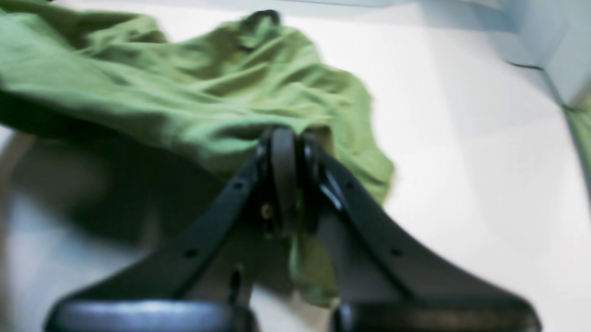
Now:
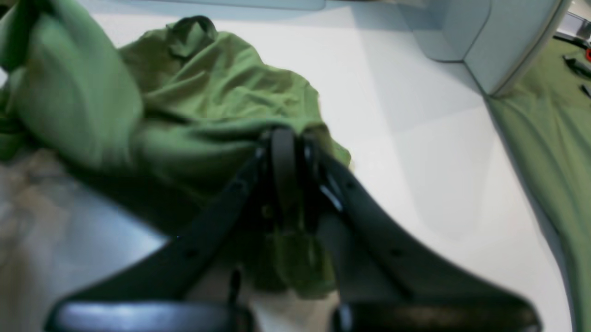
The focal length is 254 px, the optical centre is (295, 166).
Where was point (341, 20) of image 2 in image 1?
[412, 18]
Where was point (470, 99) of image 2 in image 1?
[546, 109]
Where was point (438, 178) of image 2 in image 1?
[504, 186]
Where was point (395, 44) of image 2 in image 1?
[466, 45]
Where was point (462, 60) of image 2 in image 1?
[542, 67]
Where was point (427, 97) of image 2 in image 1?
[497, 103]
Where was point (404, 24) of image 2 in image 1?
[476, 24]
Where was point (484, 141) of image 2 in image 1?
[557, 154]
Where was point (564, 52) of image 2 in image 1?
out of view
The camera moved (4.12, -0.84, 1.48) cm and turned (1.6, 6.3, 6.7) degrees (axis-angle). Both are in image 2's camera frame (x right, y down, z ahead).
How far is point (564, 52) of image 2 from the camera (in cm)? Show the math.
Same point in image 1: out of view, so can't triangulate
Depth by eye ≈ 48.2 cm
